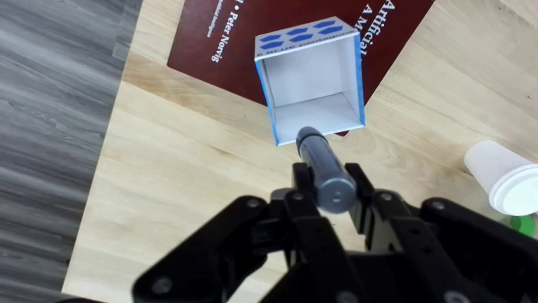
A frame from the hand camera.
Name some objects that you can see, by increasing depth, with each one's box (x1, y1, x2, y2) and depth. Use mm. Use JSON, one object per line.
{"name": "dark red book", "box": [168, 0, 433, 105], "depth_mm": 343}
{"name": "open white box", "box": [255, 17, 365, 145], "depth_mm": 360}
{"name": "white paper cup", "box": [464, 141, 538, 216], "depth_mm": 396}

